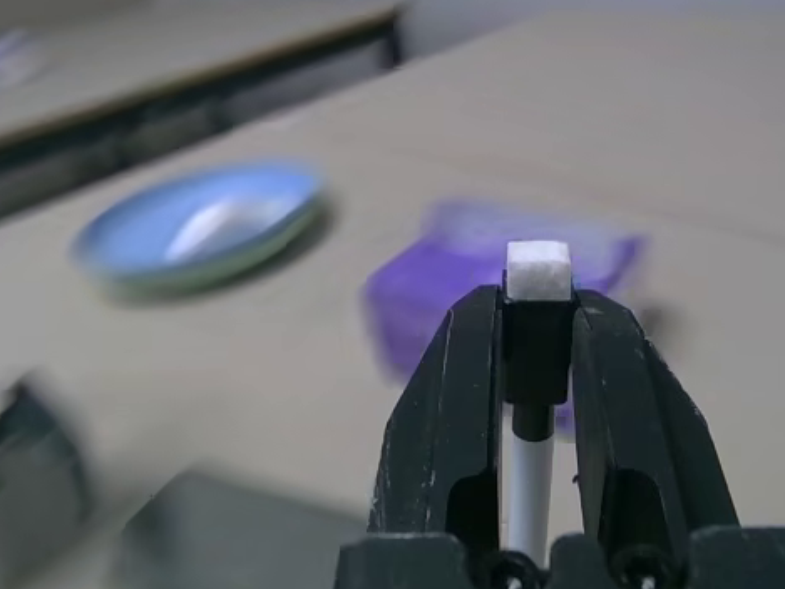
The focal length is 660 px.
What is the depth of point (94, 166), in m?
1.150
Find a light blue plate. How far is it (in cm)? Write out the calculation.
Position in the image: (123, 248)
Edge pixels: (83, 266), (320, 191)
Span in the image = sqrt((320 - 83)**2 + (266 - 191)**2) = 249 px
Actual span ~ 18.3 cm
Depth = focal length * actual span / span in the image = 660 * 18.3 / 249 = 48.5 cm
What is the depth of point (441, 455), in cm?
8.3
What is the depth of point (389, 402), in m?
0.352
